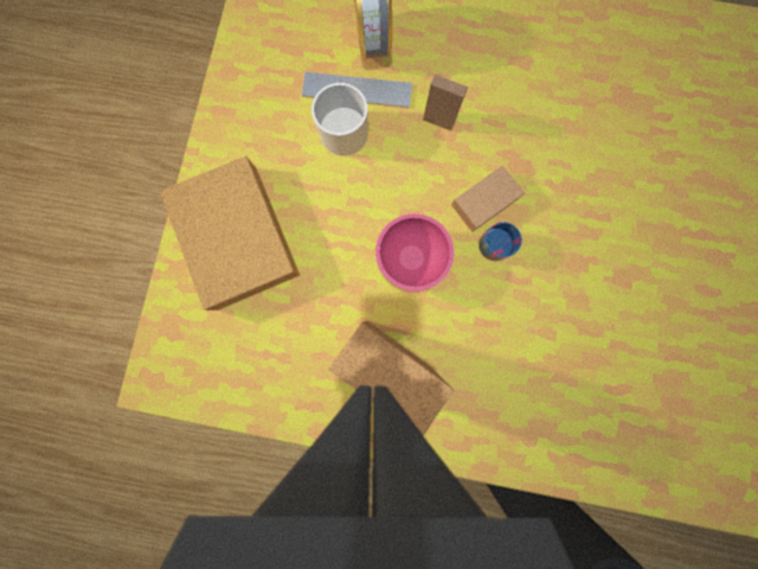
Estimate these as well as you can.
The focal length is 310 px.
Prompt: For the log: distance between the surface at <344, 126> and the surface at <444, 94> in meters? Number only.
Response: 0.118

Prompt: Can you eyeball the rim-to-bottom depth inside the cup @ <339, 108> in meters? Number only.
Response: 0.036

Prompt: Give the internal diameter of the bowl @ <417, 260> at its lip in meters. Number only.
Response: 0.072

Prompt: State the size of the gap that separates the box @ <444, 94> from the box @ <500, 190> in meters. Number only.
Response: 0.072

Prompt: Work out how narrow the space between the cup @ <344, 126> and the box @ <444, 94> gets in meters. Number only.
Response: 0.066

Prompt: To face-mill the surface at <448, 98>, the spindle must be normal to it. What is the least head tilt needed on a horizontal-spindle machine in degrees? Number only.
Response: 0

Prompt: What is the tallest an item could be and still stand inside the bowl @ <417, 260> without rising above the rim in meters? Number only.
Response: 0.032

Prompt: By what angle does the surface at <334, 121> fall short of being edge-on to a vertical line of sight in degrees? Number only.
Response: 90

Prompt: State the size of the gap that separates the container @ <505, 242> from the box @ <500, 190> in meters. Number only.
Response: 0.008

